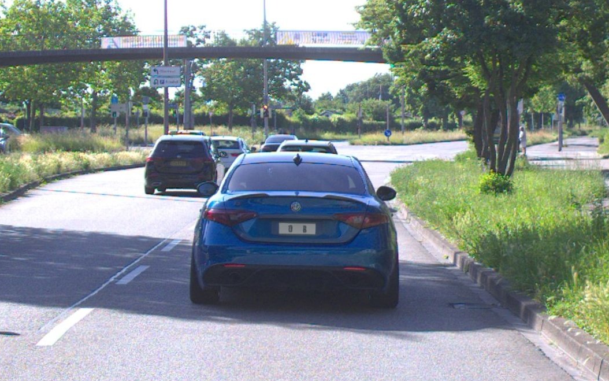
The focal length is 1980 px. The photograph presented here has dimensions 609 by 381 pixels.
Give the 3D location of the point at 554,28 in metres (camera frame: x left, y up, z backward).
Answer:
(-4.85, 3.11, -38.26)

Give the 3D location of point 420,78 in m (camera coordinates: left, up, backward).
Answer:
(-4.21, 4.02, -71.74)

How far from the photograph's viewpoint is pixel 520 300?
18.9 m

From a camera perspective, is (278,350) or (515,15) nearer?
(278,350)

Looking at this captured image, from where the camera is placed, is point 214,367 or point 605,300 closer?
point 214,367

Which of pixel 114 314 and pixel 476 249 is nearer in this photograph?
pixel 114 314

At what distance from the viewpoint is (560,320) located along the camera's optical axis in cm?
1585

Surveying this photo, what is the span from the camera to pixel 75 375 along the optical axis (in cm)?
1272

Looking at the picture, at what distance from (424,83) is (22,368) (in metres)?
59.5

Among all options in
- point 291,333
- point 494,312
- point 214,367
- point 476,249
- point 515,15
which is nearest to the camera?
point 214,367

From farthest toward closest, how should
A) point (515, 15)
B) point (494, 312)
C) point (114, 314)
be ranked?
point (515, 15)
point (494, 312)
point (114, 314)

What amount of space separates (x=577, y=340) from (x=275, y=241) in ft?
10.0

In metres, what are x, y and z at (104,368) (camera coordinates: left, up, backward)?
(1.33, -1.17, -13.17)

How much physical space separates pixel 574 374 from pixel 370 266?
12.3 feet

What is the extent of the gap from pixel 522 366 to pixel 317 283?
3.51 meters

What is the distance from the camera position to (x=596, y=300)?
15910 millimetres

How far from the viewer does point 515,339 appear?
15540 mm

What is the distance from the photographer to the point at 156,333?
1526 centimetres

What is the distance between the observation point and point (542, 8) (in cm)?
3744

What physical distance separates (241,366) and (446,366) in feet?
4.63

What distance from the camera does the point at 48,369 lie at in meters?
13.0

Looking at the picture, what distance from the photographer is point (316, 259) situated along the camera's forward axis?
54.4ft

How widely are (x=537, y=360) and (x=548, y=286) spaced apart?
12.9ft
